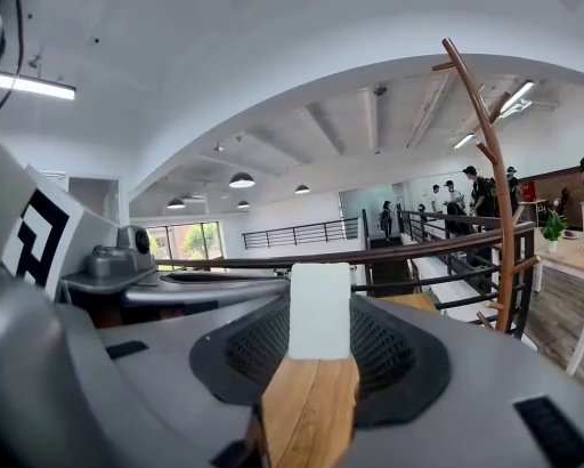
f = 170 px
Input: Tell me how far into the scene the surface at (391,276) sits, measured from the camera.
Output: 419cm.
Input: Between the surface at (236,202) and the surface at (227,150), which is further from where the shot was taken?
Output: The surface at (236,202).
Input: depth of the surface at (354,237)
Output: 572cm.
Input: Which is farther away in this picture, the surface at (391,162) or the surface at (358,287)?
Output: The surface at (391,162).
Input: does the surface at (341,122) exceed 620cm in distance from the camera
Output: No.
